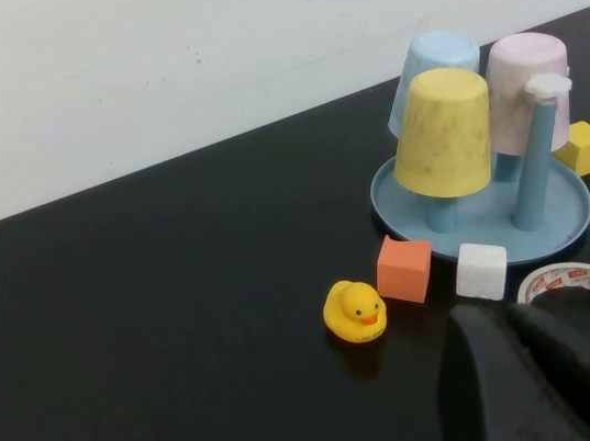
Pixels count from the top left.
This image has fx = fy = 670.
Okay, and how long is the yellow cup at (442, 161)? 11.0 cm
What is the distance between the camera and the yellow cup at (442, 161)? 56.2 cm
